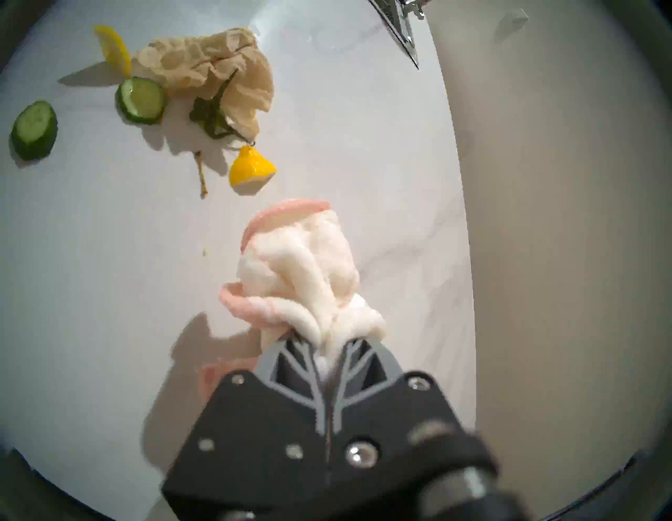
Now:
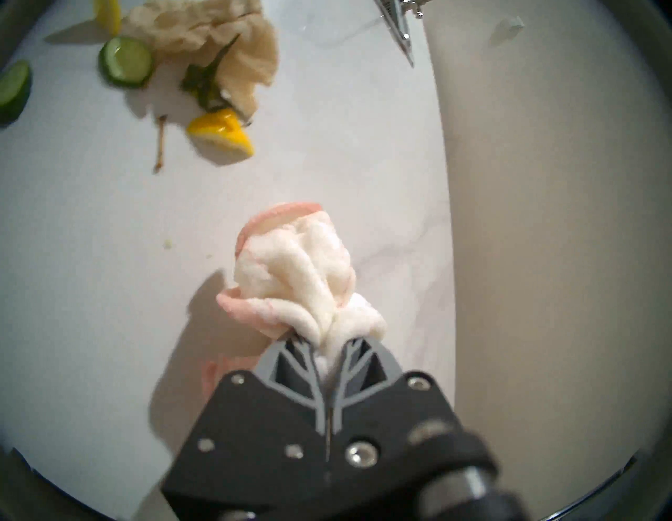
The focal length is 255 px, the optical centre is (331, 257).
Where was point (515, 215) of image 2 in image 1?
[531, 210]
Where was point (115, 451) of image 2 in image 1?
[141, 431]
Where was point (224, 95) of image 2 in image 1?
[228, 122]
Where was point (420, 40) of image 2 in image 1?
[425, 41]
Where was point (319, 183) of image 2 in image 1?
[322, 192]
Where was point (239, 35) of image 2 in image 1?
[236, 70]
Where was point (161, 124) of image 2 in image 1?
[176, 153]
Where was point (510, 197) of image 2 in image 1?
[526, 191]
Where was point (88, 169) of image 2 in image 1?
[117, 195]
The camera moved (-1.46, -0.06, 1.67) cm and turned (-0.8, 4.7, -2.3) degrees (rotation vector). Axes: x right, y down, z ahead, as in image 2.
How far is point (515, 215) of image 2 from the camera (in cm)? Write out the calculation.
Same point in image 1: (531, 210)
Lens distortion: too large to triangulate
Depth by eye ≈ 74.1 cm
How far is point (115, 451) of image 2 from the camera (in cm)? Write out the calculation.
Same point in image 1: (141, 431)
Lens distortion: too large to triangulate
Depth by eye ≈ 8.0 cm
